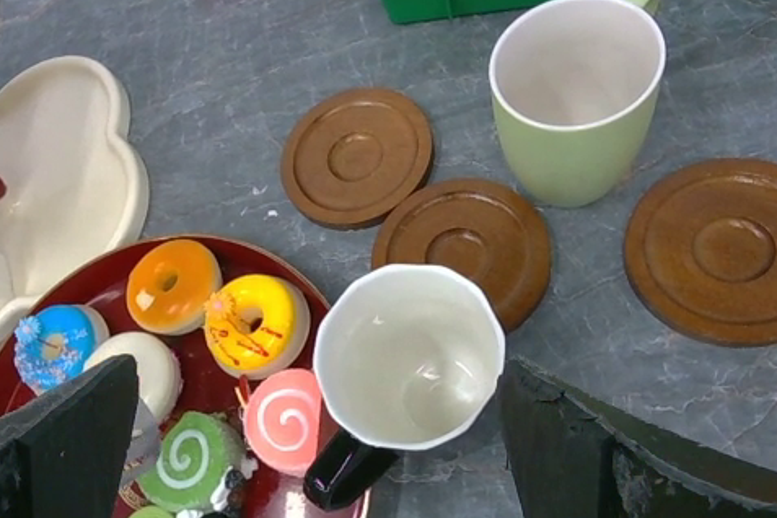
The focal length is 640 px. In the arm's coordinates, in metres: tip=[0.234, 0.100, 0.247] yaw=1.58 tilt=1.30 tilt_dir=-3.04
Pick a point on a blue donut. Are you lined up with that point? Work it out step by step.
Blue donut: pixel (56, 344)
Spot straight below the gripper: (416, 454)
Error right in the image ≈ -0.260 m
Error up in the image ≈ 0.102 m
Image right, in the arm's axes = (cos(yaw), sin(yaw)) = (cos(1.58), sin(1.58)) = (-0.009, 1.000)
Image up, in the arm's axes = (-sin(yaw), cos(yaw)) = (-1.000, -0.009)
Move = error right × image right + error up × image up = -0.260 × (-0.009, 1.000) + 0.102 × (-1.000, -0.009) = (-0.100, -0.261) m
Goal = tip + move = (0.234, 0.100) + (-0.100, -0.261) = (0.134, -0.161) m
Length of the move = √((-0.100)² + (-0.261)²) = 0.280 m
Lined up (within 0.02 m)? 0.280 ≥ 0.02, so no
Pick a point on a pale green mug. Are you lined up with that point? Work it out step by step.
Pale green mug: pixel (577, 65)
Spot straight below the gripper: (416, 454)
Error right in the image ≈ 0.098 m
Error up in the image ≈ 0.216 m
Image right, in the arm's axes = (cos(yaw), sin(yaw)) = (cos(1.58), sin(1.58)) = (-0.009, 1.000)
Image up, in the arm's axes = (-sin(yaw), cos(yaw)) = (-1.000, -0.009)
Move = error right × image right + error up × image up = 0.098 × (-0.009, 1.000) + 0.216 × (-1.000, -0.009) = (-0.217, 0.096) m
Goal = tip + move = (0.234, 0.100) + (-0.217, 0.096) = (0.017, 0.196) m
Length of the move = √((-0.217)² + 0.096²) = 0.237 m
Lined up (within 0.02 m)? 0.237 ≥ 0.02, so no
